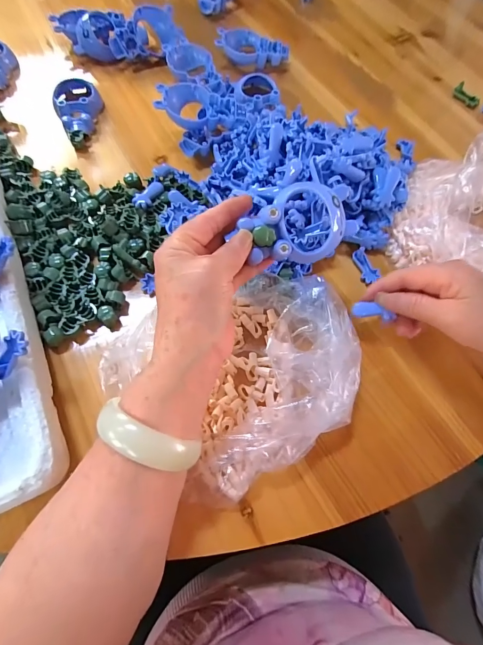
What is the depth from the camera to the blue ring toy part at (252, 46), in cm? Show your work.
Edges: (217, 35), (287, 62)
Actual size across the view ≈ 10.9 cm
Size in pixels = √((287 - 217)² + (62 - 35)²) = 75 px
Focal length ≈ 340 px
Depth = focal length × actual size / size in pixels = 340 × 10.9 / 75 = 49.4 cm
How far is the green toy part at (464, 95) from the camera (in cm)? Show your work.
Edges: (455, 86), (476, 108)
Actual size across the view ≈ 4.3 cm
Size in pixels = √((476 - 455)² + (108 - 86)²) = 30 px
Depth = focal length × actual size / size in pixels = 340 × 4.3 / 30 = 48.7 cm
